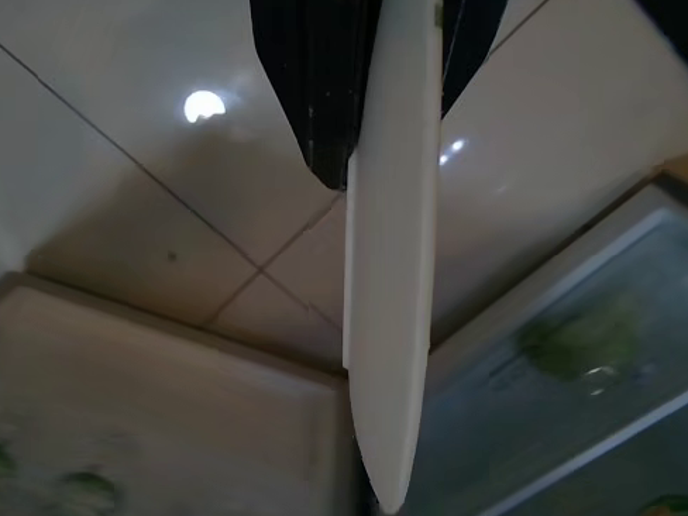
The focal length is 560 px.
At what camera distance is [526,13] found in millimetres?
569

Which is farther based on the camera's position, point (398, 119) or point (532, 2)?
point (532, 2)

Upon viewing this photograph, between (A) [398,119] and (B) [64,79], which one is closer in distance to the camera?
(A) [398,119]

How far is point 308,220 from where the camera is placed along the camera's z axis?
2.177 feet

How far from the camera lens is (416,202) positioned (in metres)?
0.068

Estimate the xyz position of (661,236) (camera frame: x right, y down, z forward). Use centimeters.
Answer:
(31.6, -2.2, 56.6)

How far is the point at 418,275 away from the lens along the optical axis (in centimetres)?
7.0

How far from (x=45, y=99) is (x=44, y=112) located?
14 millimetres

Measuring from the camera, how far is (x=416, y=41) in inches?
2.57

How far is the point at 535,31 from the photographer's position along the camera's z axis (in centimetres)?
57.7

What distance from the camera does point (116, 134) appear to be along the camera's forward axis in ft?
1.937

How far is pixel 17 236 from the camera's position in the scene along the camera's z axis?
62.8 centimetres

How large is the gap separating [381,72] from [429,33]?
11 millimetres

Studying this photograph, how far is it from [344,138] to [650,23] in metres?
0.628

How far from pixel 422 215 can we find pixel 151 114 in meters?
0.582

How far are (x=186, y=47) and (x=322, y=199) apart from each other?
0.735ft

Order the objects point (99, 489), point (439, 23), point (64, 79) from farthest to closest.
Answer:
point (64, 79), point (99, 489), point (439, 23)

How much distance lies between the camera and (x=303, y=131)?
84 mm

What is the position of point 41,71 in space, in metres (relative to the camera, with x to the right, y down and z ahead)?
(-0.319, -0.197, 0.553)

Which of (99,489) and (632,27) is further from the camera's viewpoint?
(632,27)

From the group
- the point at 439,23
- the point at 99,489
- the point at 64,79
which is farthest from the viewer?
the point at 64,79

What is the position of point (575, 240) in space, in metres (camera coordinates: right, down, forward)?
(0.260, -0.020, 0.637)

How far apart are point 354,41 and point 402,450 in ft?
0.196
